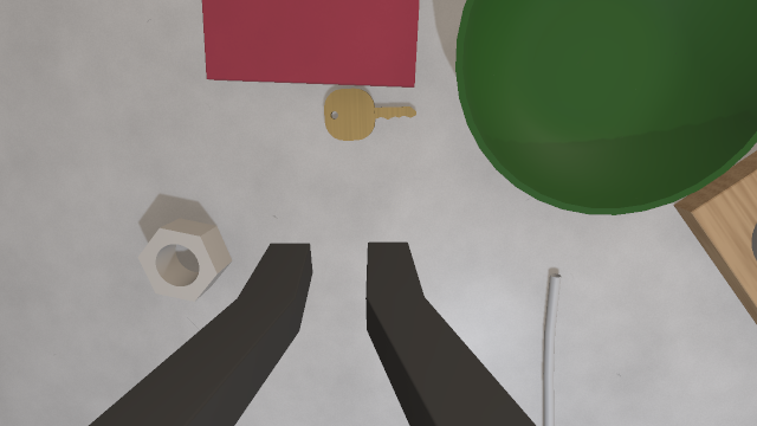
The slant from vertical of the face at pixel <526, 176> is 23 deg.
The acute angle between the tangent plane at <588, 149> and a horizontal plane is 34 deg.
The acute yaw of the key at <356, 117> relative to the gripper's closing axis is 1 deg.
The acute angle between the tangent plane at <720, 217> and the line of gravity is 90 deg.
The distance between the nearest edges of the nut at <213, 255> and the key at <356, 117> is 85 millimeters.
